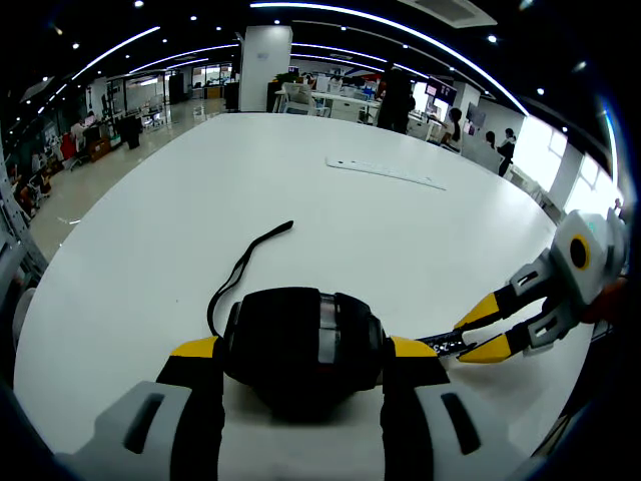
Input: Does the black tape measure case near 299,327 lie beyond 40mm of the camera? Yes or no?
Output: yes
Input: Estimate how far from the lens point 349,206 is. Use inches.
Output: 11.8in
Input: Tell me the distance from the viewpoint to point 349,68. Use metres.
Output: 4.261m
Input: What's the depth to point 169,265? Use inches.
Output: 7.2in
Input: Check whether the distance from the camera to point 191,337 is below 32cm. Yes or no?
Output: yes
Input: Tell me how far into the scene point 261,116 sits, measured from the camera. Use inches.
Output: 28.9in
